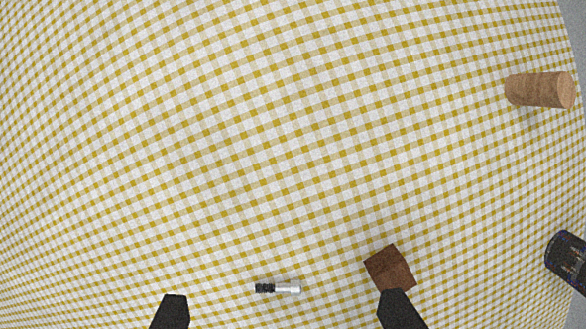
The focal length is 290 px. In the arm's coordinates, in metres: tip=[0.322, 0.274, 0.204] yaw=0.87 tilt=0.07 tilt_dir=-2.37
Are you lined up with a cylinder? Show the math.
Cylinder: pixel (541, 89)
Where the gripper would land: (285, 221)
Offset right in the image: about 0.201 m
Offset up in the image: about 0.123 m
Image right, in the arm's axes = (cos(yaw), sin(yaw)) = (cos(0.87), sin(0.87)) = (0.645, 0.764)
Image up, in the arm's axes = (-sin(yaw), cos(yaw)) = (-0.764, 0.645)
Move = offset right * image right + offset up * image up = 0.201 * (0.645, 0.764) + 0.123 * (-0.764, 0.645) = (0.036, 0.233) m
Target = tip + move = (0.322, 0.274) + (0.036, 0.233) = (0.358, 0.507) m
Distance to move = sqrt(0.036^2 + 0.233^2) = 0.236 m
Lined up (within 0.02 m)? 0.236 >= 0.02, so no
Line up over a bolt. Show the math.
Bolt: pixel (281, 288)
Where the gripper would land: (285, 221)
Offset right in the image: about -0.002 m
Offset up in the image: about -0.058 m
Image right, in the arm's axes = (cos(yaw), sin(yaw)) = (cos(0.87), sin(0.87)) = (0.645, 0.764)
Image up, in the arm's axes = (-sin(yaw), cos(yaw)) = (-0.764, 0.645)
Move = offset right * image right + offset up * image up = -0.002 * (0.645, 0.764) + (-0.058) * (-0.764, 0.645) = (0.043, -0.039) m
Target = tip + move = (0.322, 0.274) + (0.043, -0.039) = (0.365, 0.235) m
Distance to move = sqrt(0.043^2 + (-0.039)^2) = 0.058 m
Lined up before moving (within 0.02 m)? 0.058 >= 0.02, so no
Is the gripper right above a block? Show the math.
Block: pixel (390, 270)
Where the gripper would land: (285, 221)
Offset right in the image: about 0.083 m
Offset up in the image: about -0.029 m
Image right, in the arm's axes = (cos(yaw), sin(yaw)) = (cos(0.87), sin(0.87)) = (0.645, 0.764)
Image up, in the arm's axes = (-sin(yaw), cos(yaw)) = (-0.764, 0.645)
Move = offset right * image right + offset up * image up = 0.083 * (0.645, 0.764) + (-0.029) * (-0.764, 0.645) = (0.076, 0.045) m
Target = tip + move = (0.322, 0.274) + (0.076, 0.045) = (0.398, 0.319) m
Distance to move = sqrt(0.076^2 + 0.045^2) = 0.088 m
Lined up (within 0.02 m)? 0.088 >= 0.02, so no
